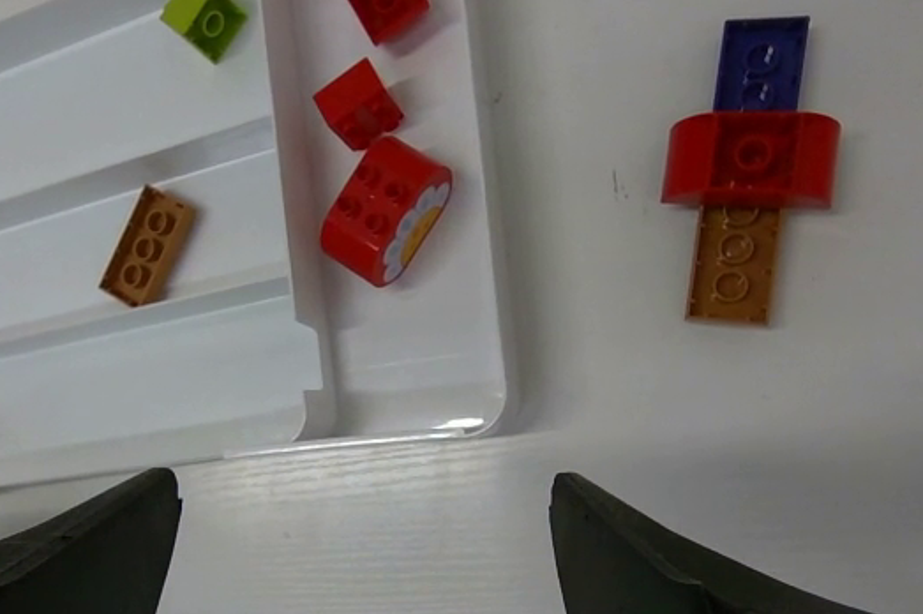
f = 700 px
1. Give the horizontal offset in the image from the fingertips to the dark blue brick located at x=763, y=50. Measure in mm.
right: 160 millimeters
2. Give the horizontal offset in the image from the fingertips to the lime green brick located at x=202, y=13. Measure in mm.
left: 92 millimeters
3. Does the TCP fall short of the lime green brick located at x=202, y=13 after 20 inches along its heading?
no
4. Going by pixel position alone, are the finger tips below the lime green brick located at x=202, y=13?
yes
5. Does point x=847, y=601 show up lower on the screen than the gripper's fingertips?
yes
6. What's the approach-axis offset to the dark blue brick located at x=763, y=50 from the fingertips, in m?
0.213 meters
